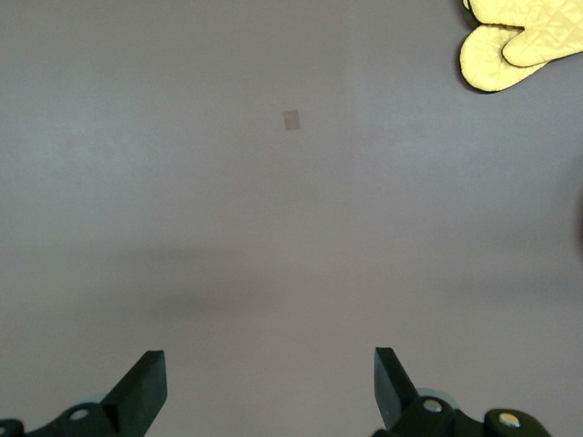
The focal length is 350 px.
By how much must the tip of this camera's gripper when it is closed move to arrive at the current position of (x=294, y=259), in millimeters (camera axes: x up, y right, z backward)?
(3, 11, -412)

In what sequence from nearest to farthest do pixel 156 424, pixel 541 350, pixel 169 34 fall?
pixel 169 34 < pixel 541 350 < pixel 156 424

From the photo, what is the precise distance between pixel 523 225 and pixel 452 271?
13.3cm

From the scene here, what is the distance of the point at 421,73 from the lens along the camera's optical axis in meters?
0.54

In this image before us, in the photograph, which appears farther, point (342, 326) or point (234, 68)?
point (342, 326)

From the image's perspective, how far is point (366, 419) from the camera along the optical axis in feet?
1.99

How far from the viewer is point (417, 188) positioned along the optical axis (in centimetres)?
55.8

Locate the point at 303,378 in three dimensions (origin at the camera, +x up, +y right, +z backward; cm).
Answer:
(-26.6, 1.6, -60.1)

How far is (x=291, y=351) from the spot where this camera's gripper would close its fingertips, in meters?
0.46

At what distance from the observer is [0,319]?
60.6 centimetres

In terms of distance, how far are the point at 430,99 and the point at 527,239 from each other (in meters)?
0.27

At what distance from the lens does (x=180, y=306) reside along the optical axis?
59.3 cm

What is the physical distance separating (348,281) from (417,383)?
21.6cm

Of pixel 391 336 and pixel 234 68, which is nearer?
pixel 234 68

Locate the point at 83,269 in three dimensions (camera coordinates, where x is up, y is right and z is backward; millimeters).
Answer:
(-79, -356, -591)

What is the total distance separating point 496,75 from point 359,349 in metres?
0.48

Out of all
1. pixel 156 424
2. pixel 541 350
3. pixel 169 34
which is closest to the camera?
pixel 169 34

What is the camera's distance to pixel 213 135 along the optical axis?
558 millimetres

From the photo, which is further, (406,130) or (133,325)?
(133,325)

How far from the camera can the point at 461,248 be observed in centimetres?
56.7

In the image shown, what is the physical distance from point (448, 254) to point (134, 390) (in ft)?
1.78

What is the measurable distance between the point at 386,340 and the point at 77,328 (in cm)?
52.8

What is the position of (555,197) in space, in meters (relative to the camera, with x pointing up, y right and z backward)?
(0.040, 0.412, -0.553)

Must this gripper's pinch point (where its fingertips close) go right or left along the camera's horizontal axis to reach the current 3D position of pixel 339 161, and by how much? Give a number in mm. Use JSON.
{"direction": "right", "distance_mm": 81}

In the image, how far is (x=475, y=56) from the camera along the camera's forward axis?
1.705 ft

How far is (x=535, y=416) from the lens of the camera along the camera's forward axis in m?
0.60

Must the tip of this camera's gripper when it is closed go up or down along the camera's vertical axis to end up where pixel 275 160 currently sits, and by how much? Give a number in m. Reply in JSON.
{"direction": "up", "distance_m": 0.160}
